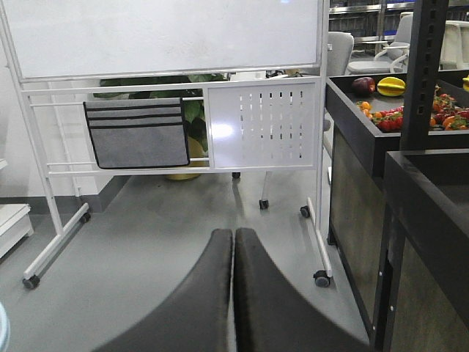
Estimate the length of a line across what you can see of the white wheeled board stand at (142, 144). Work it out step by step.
Physical size ≈ 120.7 cm
Edges: (31, 144), (322, 144)
Size in the image = 322 - 31 = 291 px
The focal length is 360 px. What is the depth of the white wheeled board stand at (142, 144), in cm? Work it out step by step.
Distance = focal length · physical size / size in the image = 360 · 120.7 / 291 = 149.3 cm
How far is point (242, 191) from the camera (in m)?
2.214
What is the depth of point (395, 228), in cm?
80.9
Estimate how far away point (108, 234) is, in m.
1.867
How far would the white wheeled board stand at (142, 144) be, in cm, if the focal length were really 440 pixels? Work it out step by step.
Distance = focal length · physical size / size in the image = 440 · 120.7 / 291 = 182.5 cm
